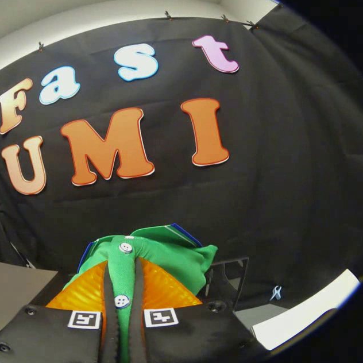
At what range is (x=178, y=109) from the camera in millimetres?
775

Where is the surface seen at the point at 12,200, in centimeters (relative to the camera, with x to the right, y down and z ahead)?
(-103.1, 14.0, 81.6)

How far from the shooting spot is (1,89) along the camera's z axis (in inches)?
25.92

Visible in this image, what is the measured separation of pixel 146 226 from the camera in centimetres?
84.0

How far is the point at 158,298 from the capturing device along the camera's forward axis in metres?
0.082

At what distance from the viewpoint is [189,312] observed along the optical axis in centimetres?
6.5

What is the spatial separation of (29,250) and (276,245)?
5.236 ft

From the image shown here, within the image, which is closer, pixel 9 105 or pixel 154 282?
pixel 154 282

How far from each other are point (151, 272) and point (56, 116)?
0.964 m

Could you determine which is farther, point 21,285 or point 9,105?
point 9,105

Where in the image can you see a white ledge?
(313, 309)

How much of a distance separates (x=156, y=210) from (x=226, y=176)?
0.359 meters

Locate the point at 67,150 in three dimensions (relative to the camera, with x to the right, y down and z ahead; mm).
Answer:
(-525, -178, 761)

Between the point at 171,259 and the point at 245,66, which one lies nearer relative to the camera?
the point at 171,259

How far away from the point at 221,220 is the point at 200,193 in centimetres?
18.4

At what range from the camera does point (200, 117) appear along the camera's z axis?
2.585ft

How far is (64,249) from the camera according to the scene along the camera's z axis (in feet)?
2.889

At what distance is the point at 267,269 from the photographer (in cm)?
93.7

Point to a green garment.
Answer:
(164,257)
